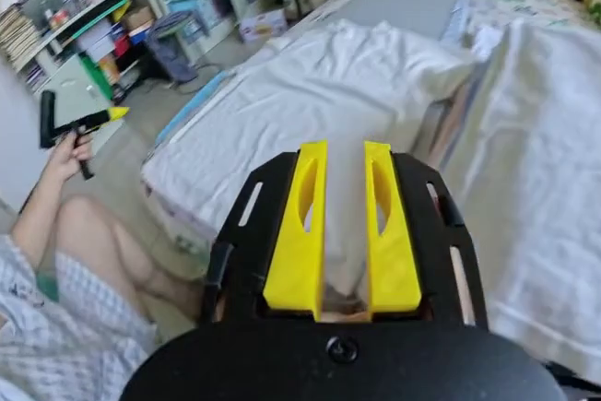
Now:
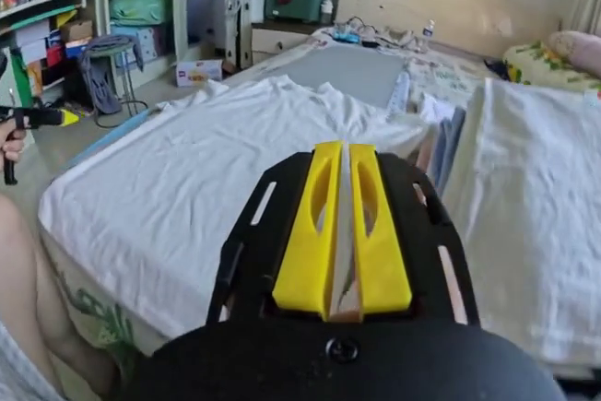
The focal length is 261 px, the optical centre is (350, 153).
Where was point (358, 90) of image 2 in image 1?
[414, 25]
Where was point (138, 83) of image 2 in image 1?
[208, 47]
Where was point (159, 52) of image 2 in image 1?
[220, 14]
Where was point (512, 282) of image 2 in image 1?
[486, 250]
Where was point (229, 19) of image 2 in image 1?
out of view
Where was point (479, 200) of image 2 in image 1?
[479, 163]
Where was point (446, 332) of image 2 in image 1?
on the gripper
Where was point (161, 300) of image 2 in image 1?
hidden
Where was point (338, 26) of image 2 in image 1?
out of view
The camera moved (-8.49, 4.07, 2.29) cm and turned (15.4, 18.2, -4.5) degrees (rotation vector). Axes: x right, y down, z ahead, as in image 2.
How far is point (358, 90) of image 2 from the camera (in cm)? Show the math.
Same point in image 1: (414, 25)
Lens distortion: too large to triangulate
Depth by eye ≈ 95.8 cm
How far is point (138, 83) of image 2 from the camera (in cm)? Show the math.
Same point in image 1: (208, 47)
Lens distortion: too large to triangulate
Depth by eye ≈ 195.4 cm
